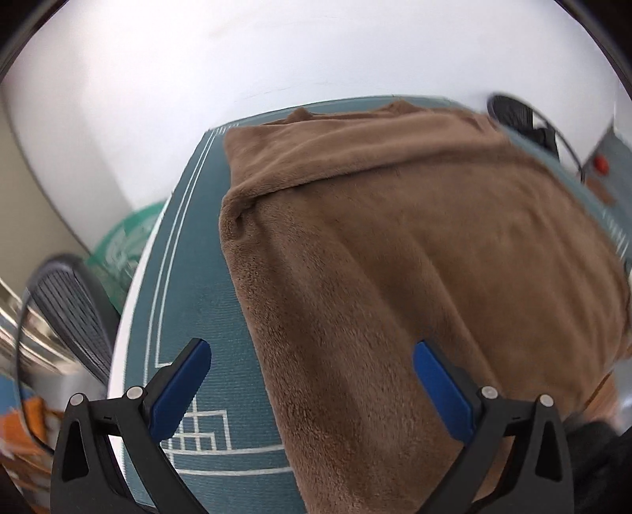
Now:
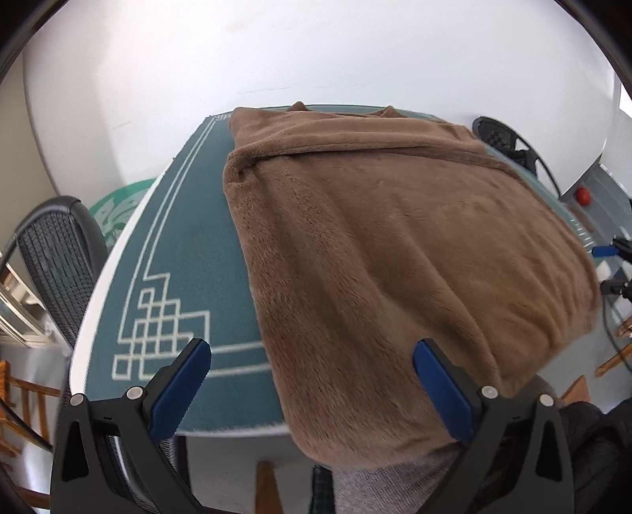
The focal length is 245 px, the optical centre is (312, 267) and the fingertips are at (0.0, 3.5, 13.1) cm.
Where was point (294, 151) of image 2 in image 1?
[298, 182]
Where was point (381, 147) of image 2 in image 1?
[398, 161]
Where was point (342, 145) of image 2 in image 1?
[353, 167]
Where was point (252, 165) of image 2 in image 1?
[251, 207]
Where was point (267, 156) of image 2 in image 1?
[267, 193]
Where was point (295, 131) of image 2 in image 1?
[296, 156]
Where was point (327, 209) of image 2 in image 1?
[342, 266]
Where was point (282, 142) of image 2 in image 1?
[282, 174]
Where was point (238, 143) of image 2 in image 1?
[234, 177]
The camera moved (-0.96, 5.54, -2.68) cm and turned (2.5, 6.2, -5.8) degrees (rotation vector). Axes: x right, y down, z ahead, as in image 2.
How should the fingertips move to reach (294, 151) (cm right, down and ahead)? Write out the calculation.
Same point in image 1: (298, 182)
Lens distortion: too large to triangulate
Depth by eye ≈ 24.9 cm
Right of the camera ≈ -2.0 cm
Down from the camera ≈ -12.9 cm
Offset = (right, down, depth) − fingertips = (-2.0, -12.9, 24.9) − (0.0, 3.5, 13.1) = (-2.0, -16.4, 11.8) cm
If I closed now, would that point be between the fingertips? no
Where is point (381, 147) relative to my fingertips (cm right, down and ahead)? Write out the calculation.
Same point in image 1: (398, 161)
Lens distortion: too large to triangulate
Depth by eye ≈ 27.0 cm
Right of the camera ≈ 8.5 cm
Down from the camera ≈ -14.9 cm
Offset = (right, down, depth) − fingertips = (8.5, -14.9, 27.0) − (0.0, 3.5, 13.1) = (8.5, -18.4, 13.9) cm
If I closed now, would that point be between the fingertips? no
